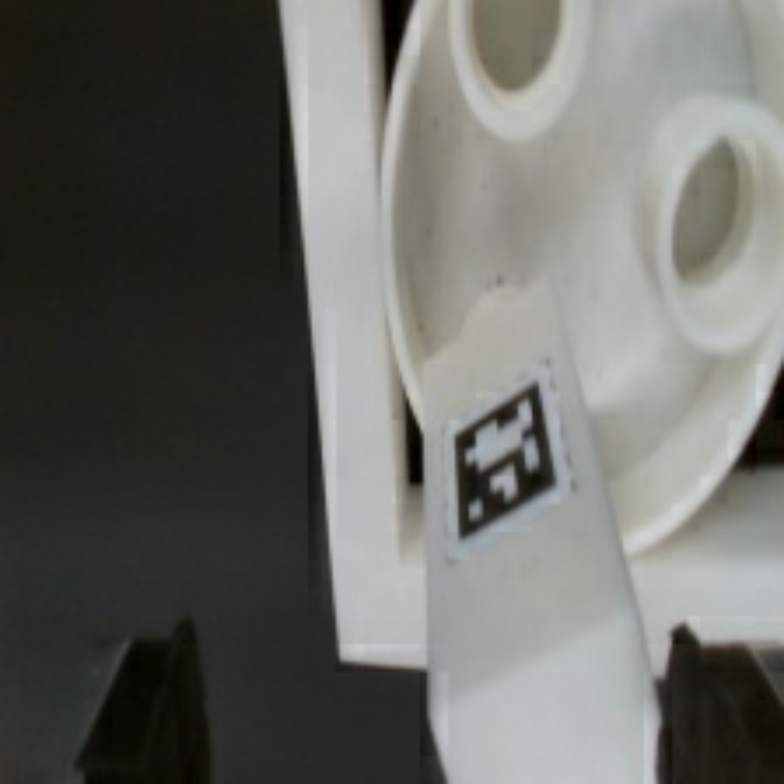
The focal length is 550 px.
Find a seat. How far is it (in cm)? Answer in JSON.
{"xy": [596, 211], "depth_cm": 15.1}
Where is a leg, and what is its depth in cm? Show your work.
Pixel: (519, 526)
Edge pixels: (429, 544), (617, 532)
Size in the image = √((617 - 429)² + (544 - 532)²) = 188 px
Physical size ≈ 3.6 cm
Distance from the camera = focal length · physical size / size in the image = 550 · 3.6 / 188 = 10.5 cm
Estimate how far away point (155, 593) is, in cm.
20.6
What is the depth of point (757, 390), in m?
0.13
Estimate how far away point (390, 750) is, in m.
0.21
